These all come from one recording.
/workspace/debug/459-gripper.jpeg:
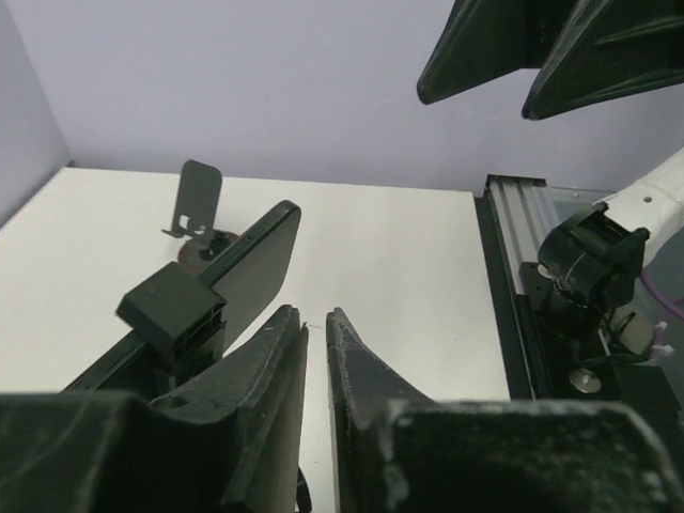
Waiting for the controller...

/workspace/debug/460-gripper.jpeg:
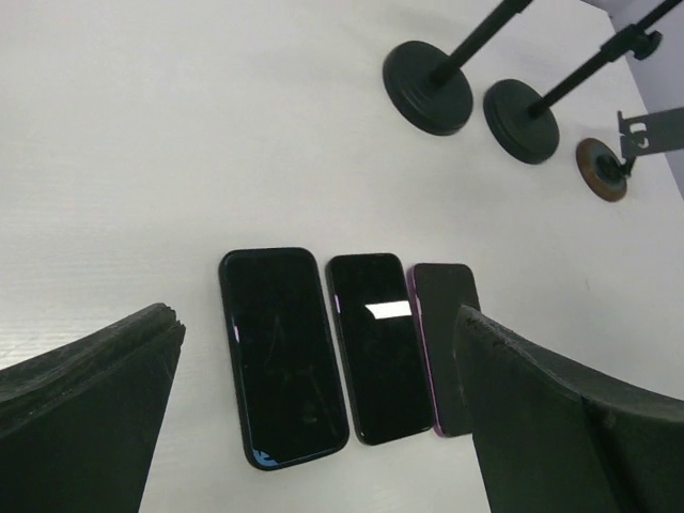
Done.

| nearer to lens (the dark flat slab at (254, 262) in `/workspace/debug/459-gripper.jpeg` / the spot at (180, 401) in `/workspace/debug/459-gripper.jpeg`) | spot at (180, 401) in `/workspace/debug/459-gripper.jpeg` |
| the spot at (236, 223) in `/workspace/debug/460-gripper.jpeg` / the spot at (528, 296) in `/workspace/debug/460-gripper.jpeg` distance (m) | 0.308 |
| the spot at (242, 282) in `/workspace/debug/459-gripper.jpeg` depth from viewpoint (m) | 0.184 |
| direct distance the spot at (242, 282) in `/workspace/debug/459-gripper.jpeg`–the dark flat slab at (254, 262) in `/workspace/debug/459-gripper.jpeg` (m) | 0.010 |
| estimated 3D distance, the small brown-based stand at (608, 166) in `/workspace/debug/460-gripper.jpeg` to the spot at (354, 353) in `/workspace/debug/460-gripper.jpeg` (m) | 0.476 |
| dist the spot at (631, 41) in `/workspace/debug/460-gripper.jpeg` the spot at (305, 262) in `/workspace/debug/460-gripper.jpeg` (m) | 0.389 |
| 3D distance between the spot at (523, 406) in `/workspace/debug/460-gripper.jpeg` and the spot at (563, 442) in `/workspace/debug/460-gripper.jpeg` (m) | 0.017 |
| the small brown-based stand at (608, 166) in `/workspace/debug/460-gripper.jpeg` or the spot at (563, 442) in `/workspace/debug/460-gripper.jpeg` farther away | small brown-based stand at (608, 166) in `/workspace/debug/460-gripper.jpeg` |
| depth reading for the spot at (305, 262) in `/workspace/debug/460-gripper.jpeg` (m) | 0.358 |
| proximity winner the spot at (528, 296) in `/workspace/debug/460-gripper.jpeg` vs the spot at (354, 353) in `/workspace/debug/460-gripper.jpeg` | spot at (354, 353) in `/workspace/debug/460-gripper.jpeg` |
